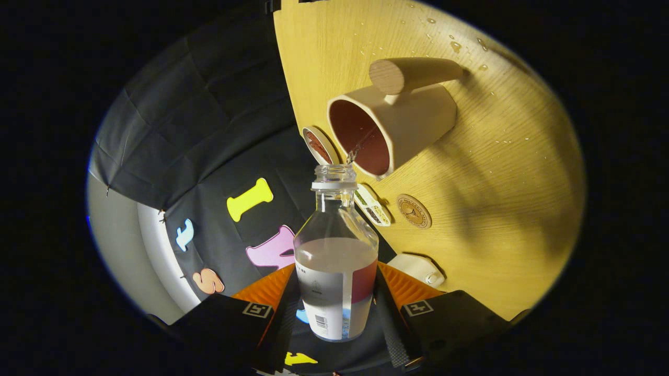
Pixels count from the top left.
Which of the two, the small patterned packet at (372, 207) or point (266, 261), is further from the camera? Point (266, 261)
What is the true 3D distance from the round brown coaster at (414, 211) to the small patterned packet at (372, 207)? 16.5 centimetres
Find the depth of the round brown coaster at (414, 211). 30.7 centimetres
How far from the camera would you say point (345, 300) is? 9.6 centimetres
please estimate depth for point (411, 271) 35.8 centimetres
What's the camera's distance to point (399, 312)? 6.8 centimetres
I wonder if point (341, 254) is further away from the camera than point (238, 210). No
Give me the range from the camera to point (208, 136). 68.3 centimetres
